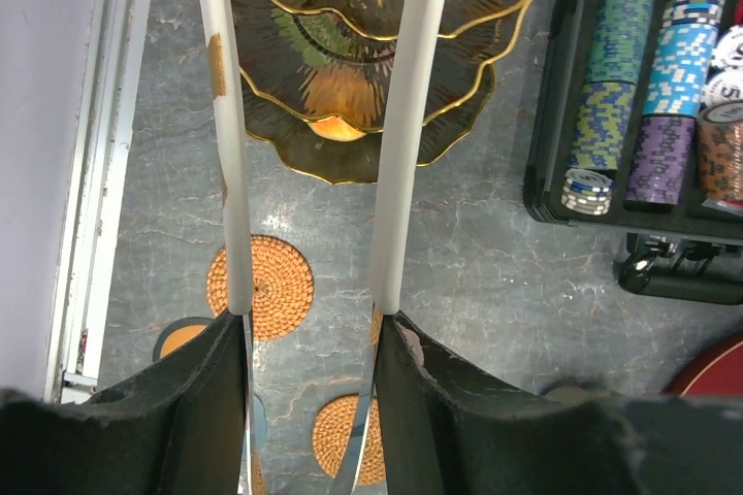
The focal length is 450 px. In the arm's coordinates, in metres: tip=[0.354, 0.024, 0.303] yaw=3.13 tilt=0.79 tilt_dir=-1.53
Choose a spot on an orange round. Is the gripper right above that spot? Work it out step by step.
Orange round: at (334, 420)
Where the gripper would land: (331, 238)
Offset right in the image ≈ 0.003 m
Offset up in the image ≈ -0.188 m
Image right, in the arm's axes = (cos(yaw), sin(yaw)) = (cos(3.13), sin(3.13)) = (-1.000, 0.012)
Image up, in the arm's axes = (-sin(yaw), cos(yaw)) = (-0.012, -1.000)
Move = offset right × image right + offset up × image up = 0.003 × (-1.000, 0.012) + (-0.188) × (-0.012, -1.000) = (-0.001, 0.188) m
Target = tip + move = (0.354, 0.024) + (-0.001, 0.188) = (0.353, 0.212) m
Distance to move = √((-0.001)² + 0.188²) = 0.188 m
Lined up (within 0.02 m)? 0.188 ≥ 0.02, so no
